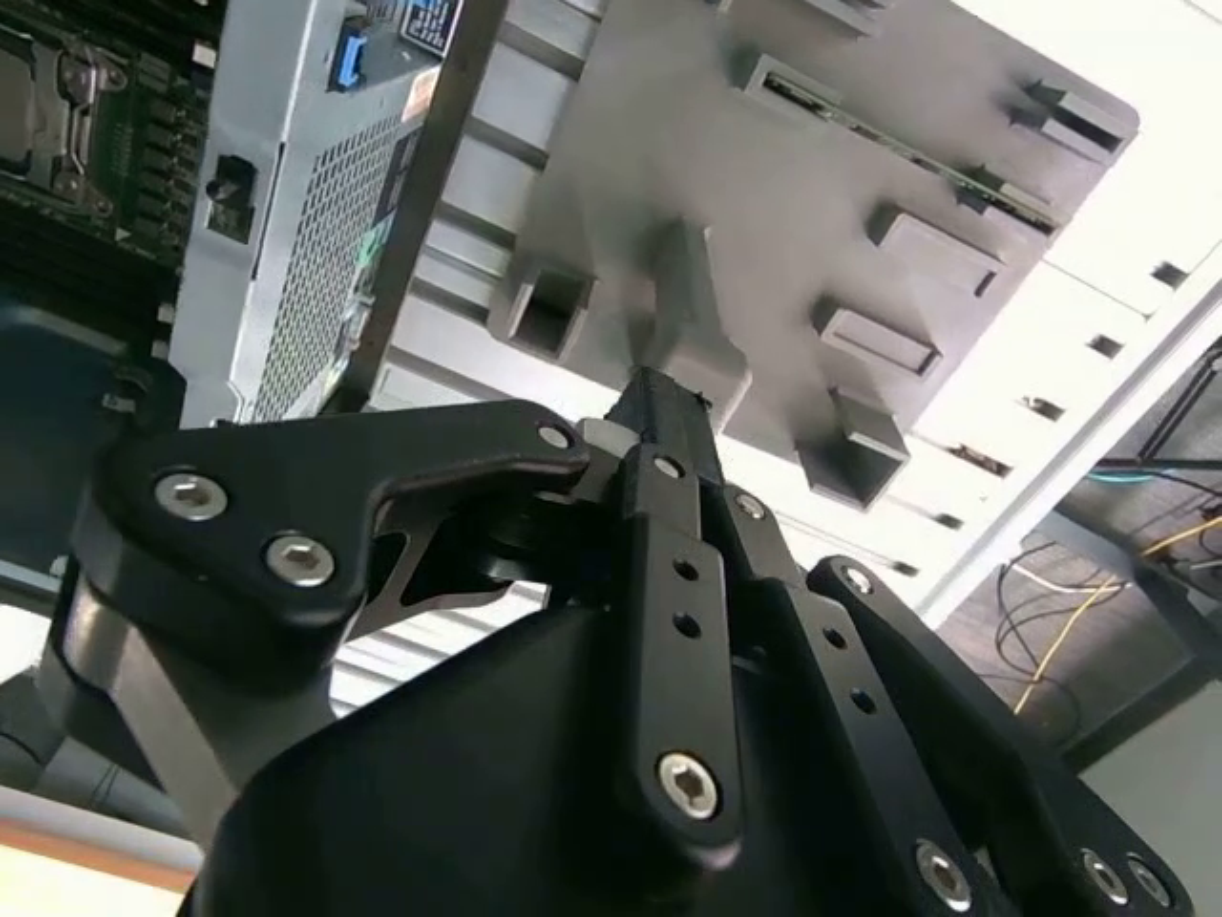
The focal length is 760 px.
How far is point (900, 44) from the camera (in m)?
0.294
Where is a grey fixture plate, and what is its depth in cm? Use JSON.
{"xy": [659, 142], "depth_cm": 31.7}
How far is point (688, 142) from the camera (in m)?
0.317
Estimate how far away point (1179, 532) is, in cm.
139.3
